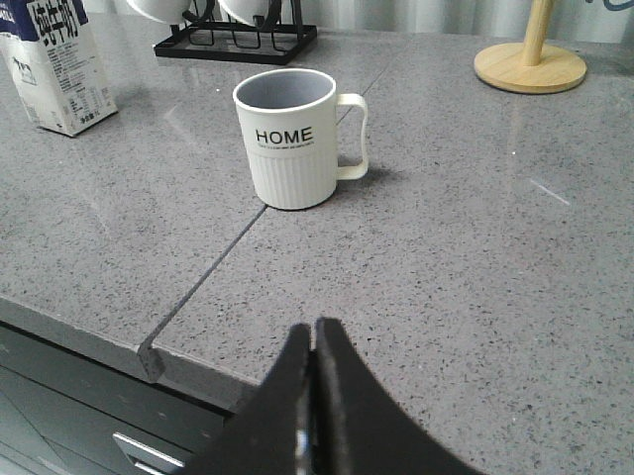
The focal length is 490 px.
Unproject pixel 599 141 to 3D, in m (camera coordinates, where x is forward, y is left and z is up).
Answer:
(0.470, -0.273, 0.081)

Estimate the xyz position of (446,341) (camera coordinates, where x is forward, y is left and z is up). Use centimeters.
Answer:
(30.7, -8.3, -7.3)

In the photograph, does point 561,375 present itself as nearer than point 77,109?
Yes

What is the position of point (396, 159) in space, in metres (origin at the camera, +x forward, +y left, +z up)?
(0.474, -0.080, 0.064)

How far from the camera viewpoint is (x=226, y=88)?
0.638m

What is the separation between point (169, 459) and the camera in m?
0.521

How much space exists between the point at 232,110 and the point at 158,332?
1.080 ft

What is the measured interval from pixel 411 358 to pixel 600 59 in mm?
518

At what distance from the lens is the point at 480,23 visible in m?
0.726

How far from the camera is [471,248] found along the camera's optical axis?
369 millimetres

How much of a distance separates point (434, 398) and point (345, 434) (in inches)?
8.99

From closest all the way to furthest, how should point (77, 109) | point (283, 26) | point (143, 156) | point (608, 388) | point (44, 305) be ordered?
point (608, 388) → point (44, 305) → point (143, 156) → point (77, 109) → point (283, 26)

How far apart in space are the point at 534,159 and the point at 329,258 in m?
0.226

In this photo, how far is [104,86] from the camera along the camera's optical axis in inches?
22.71

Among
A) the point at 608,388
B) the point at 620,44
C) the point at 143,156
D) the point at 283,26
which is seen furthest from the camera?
the point at 283,26

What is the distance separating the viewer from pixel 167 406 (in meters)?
0.398

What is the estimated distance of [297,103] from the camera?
0.428m

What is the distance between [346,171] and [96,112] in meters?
0.328

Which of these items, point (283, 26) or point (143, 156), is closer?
point (143, 156)

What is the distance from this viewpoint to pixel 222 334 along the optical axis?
0.326 metres

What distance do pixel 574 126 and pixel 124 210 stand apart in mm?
445

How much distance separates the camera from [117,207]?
1.476 feet

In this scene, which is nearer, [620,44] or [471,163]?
[471,163]
